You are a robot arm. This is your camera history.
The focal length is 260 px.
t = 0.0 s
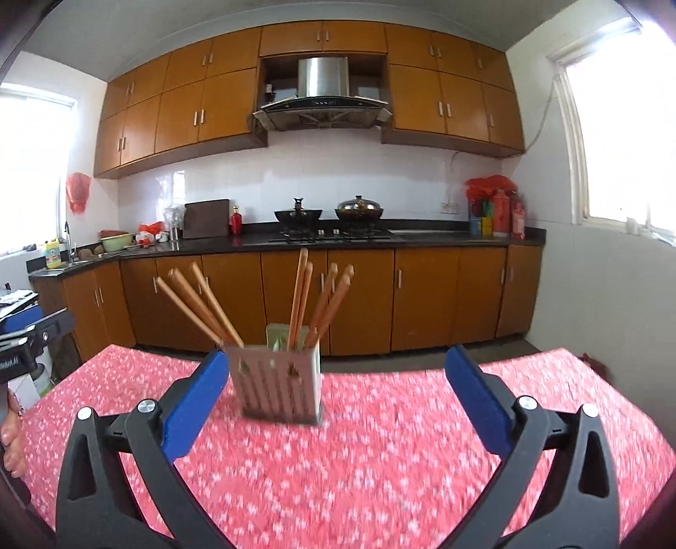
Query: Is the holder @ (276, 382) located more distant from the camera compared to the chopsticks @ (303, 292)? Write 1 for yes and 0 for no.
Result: 1
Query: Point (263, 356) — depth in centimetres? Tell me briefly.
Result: 31.8 cm or so.
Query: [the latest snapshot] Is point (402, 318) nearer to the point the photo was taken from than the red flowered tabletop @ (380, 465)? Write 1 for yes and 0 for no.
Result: 0
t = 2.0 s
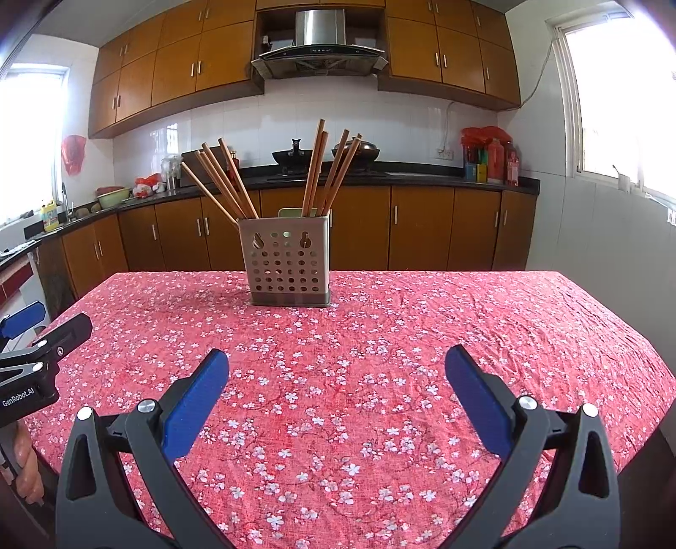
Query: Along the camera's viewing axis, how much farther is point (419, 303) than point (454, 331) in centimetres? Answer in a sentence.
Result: Point (419, 303) is 7.7 cm farther back.
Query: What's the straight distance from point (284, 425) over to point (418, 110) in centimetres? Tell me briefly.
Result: Roughly 222.2 cm in a straight line.
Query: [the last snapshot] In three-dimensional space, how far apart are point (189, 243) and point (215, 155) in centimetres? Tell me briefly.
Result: Around 79.5 cm, point to point.
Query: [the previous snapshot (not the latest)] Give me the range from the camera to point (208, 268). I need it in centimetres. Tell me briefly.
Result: Approximately 143.4 cm.
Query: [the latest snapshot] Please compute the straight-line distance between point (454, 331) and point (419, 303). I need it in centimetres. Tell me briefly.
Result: approx 8.9 cm
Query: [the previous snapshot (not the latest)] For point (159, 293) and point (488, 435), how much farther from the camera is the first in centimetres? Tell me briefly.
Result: 140.1 cm.
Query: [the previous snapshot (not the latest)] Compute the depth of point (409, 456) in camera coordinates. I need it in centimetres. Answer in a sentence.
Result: It's about 28.3 cm away.
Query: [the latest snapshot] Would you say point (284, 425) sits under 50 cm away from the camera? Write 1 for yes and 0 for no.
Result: 1
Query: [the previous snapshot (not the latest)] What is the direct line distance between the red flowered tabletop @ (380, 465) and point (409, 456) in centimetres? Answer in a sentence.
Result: That's roughly 4.3 cm.
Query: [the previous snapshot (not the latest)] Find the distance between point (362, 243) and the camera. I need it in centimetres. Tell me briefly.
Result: 143.5 cm.
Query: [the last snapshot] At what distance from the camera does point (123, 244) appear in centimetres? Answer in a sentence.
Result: The depth is 145.2 cm.
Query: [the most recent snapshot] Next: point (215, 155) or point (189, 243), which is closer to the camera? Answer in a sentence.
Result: Point (189, 243) is closest.
